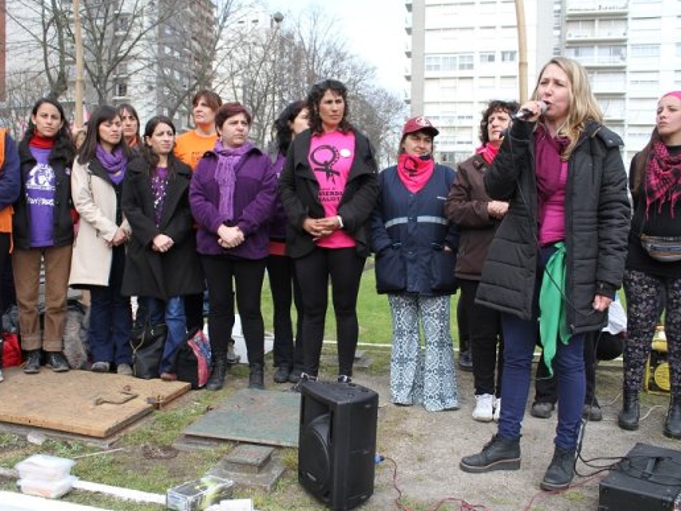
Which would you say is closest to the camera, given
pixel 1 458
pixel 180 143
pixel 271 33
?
pixel 1 458

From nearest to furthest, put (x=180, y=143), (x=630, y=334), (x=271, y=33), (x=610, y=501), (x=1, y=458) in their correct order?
(x=610, y=501) < (x=1, y=458) < (x=630, y=334) < (x=180, y=143) < (x=271, y=33)

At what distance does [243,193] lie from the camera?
500 cm

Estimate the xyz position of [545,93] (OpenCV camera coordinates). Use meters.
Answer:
(1.06, -0.84, 3.51)

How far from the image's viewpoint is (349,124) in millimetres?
4930

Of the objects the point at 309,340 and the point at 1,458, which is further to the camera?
the point at 309,340

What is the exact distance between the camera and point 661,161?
4369mm

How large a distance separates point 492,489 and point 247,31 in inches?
957

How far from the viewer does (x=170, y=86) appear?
80.8 ft

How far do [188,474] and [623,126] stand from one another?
69.0 metres

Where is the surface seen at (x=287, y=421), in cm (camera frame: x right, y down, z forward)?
(-34, 104, 421)

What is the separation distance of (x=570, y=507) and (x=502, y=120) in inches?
105

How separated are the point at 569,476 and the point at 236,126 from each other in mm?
3257

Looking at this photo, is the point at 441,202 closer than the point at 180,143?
Yes

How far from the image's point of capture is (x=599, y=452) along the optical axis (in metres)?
4.05

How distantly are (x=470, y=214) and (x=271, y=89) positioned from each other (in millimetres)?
21234

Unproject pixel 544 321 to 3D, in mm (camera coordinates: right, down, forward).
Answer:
(1070, 347, 3580)

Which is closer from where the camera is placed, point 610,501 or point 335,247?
point 610,501

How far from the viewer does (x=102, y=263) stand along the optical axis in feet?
17.2

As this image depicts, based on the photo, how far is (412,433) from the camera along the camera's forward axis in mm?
4264

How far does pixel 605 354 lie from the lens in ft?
17.4

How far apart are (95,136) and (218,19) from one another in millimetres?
19423

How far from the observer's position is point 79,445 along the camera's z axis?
3943 mm
